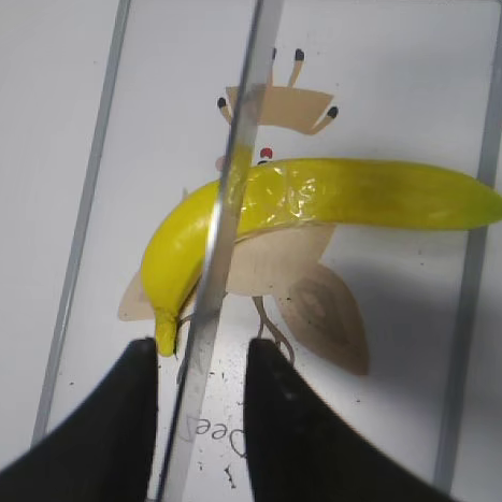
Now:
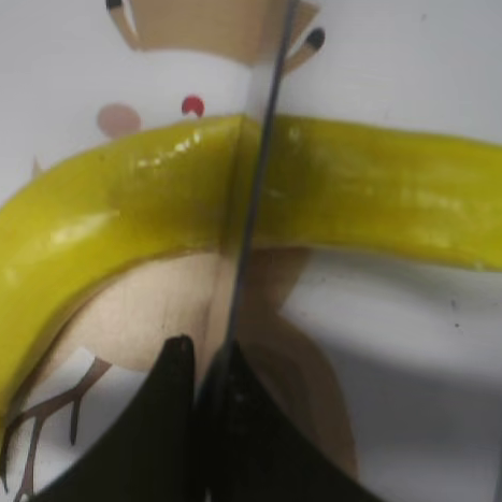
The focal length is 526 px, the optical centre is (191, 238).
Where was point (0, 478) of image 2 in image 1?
[177, 352]
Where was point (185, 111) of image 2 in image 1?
[262, 156]
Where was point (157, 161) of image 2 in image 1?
[243, 185]
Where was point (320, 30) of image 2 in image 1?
[335, 107]
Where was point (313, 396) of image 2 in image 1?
[339, 305]
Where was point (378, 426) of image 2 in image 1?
[378, 320]
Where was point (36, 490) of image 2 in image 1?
[195, 358]
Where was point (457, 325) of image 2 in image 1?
[422, 262]
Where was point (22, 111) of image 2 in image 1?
[178, 165]
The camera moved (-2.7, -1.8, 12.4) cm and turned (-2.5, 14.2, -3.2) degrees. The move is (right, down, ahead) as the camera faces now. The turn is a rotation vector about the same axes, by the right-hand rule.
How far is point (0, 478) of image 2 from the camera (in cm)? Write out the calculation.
Same point in image 1: (177, 352)
Lens distortion: small
With the camera's turn undone = (177, 352) rotated by (2.5, -14.2, 3.2) degrees = (38, 327)
Shift in y = 327 − 478 = -151 px
Pixels from centre = 327 − 238 = 89 px
Depth = (focal length × move down − pixels from centre × move ahead) / shift = (526 × (-1.8) − 89 × 12.4) / (-151) = (-946.8 − 1103.6) / (-151) = -2050.4 / (-151) = 13.6 cm
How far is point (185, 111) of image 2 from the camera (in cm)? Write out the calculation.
Same point in image 1: (262, 156)
Lens distortion: small
With the camera's turn undone = (262, 156) rotated by (2.5, -14.2, 3.2) degrees = (136, 133)
Shift in x = 136 − 185 = -49 px
Pixels from centre = 136 − 191 = -55 px
Depth = (focal length × move right − pixels from centre × move ahead) / shift = (526 × (-2.7) − (-55) × 12.4) / (-49) = (-1420.2 − (-682)) / (-49) = -738.2 / (-49) = 15.1 cm
